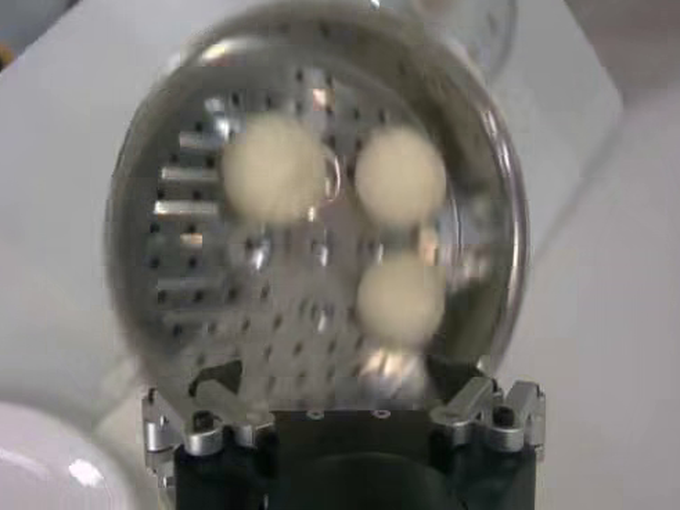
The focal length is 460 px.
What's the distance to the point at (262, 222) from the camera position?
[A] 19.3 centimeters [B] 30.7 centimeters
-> B
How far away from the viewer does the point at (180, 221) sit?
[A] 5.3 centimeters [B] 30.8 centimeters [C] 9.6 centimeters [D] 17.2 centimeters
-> B
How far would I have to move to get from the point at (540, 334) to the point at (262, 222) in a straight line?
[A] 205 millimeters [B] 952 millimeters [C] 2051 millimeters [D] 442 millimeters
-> D
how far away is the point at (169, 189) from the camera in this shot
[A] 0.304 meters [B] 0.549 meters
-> A
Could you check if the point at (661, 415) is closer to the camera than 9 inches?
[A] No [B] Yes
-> A
